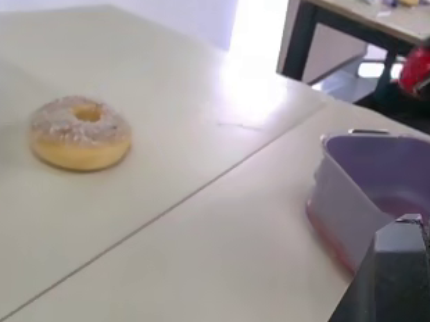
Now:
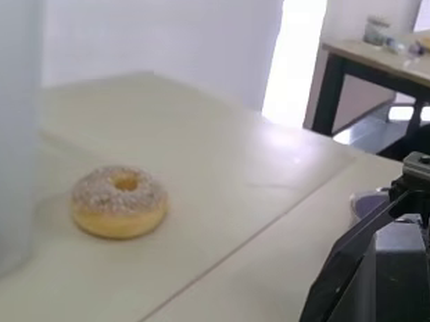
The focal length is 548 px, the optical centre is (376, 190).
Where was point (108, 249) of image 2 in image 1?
[69, 180]
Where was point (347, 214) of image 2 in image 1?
[318, 154]
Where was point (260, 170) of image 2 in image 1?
[227, 110]
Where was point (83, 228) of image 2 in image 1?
[42, 158]
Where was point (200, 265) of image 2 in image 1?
[165, 200]
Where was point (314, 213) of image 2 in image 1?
[283, 154]
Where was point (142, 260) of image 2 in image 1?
[104, 192]
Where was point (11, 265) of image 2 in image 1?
out of view
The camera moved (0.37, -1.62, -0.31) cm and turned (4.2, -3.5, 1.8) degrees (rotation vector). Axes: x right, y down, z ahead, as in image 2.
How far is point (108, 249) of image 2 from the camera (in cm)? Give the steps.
Match in image 1: (69, 180)
Lens distortion: small
Without the rotation = (69, 180) rotated by (-4.2, 3.5, -1.8) degrees = (112, 229)
Disparity in y = 229 - 249 = -20 px
Pixels from centre = 229 - 190 = 39 px
Depth = (focal length * move down - pixels from centre * move ahead) / disparity = (548 * (-1.62) - 39 * (-0.31)) / (-20) = (-887.76 - (-12.09)) / (-20) = -875.67 / (-20) = 43.8 cm
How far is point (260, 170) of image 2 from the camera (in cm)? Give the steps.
Match in image 1: (227, 110)
Lens distortion: small
Without the rotation = (227, 110) rotated by (-4.2, 3.5, -1.8) degrees = (262, 156)
Disparity in y = 156 - 170 = -14 px
Pixels from centre = 156 - 190 = -34 px
Depth = (focal length * move down - pixels from centre * move ahead) / disparity = (548 * (-1.62) - (-34) * (-0.31)) / (-14) = (-887.76 - 10.54) / (-14) = -898.3 / (-14) = 64.2 cm
